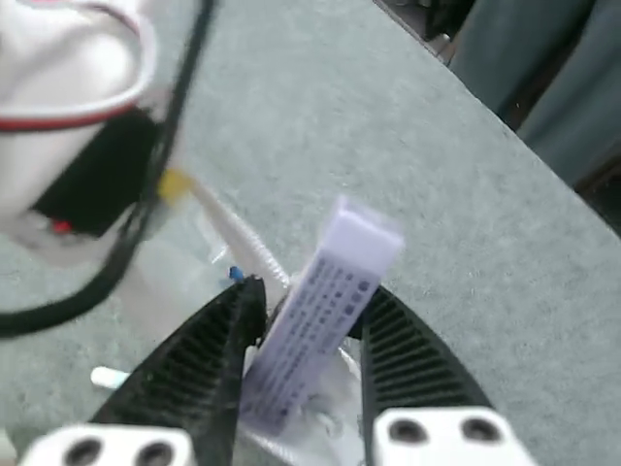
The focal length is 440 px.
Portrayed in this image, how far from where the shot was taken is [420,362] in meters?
0.096

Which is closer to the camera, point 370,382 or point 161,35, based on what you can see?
point 370,382

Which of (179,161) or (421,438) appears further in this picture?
(179,161)

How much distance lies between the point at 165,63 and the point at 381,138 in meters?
0.195

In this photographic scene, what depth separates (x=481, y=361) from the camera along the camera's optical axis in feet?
1.081

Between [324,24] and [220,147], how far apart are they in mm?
191

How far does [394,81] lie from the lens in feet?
1.401

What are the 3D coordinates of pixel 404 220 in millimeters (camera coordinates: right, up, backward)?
(70, 10, -358)

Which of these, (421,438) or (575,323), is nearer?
(421,438)

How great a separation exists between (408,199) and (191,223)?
17.6 centimetres

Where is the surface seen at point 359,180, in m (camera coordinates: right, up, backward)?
(0.034, 0.044, -0.362)

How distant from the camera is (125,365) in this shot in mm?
283

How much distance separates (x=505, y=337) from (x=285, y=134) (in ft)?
0.781

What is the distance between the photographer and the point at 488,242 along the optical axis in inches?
14.68

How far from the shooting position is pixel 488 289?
1.164 ft

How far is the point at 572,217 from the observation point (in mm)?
402

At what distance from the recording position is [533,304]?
35.7 centimetres
